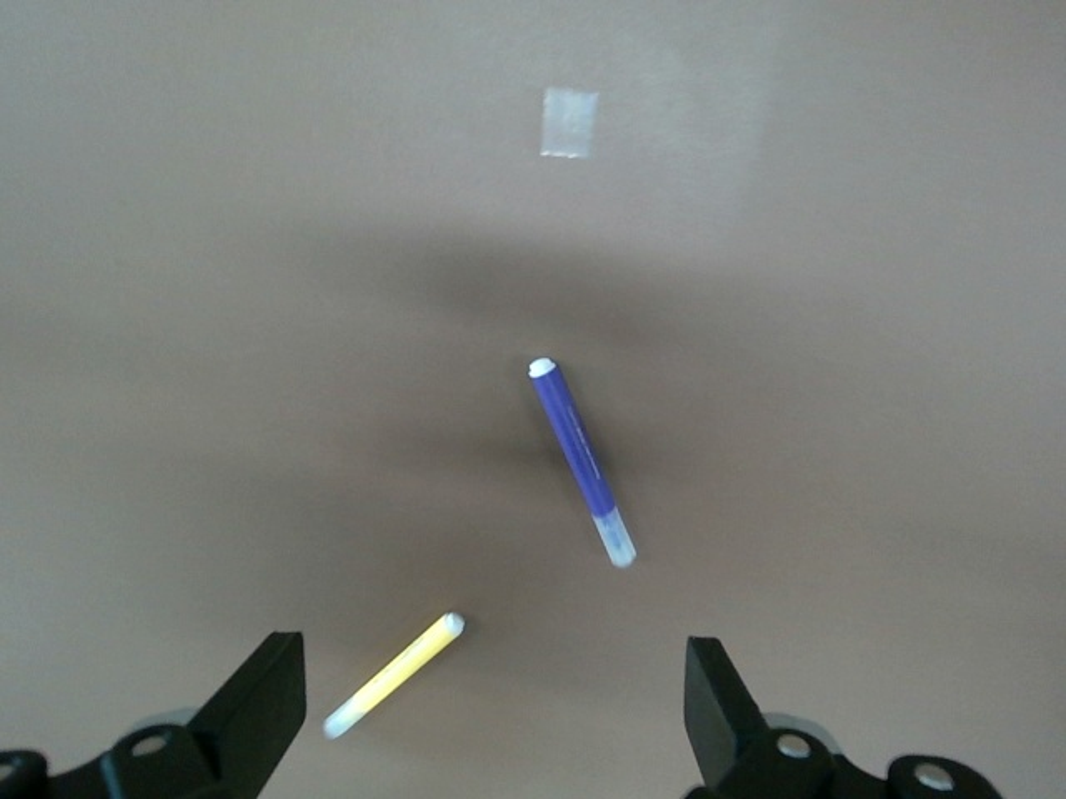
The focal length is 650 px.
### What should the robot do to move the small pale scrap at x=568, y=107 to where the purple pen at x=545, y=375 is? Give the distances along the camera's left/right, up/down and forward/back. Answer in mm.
11 to the left, 127 down and 41 forward

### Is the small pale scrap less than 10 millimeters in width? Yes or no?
No

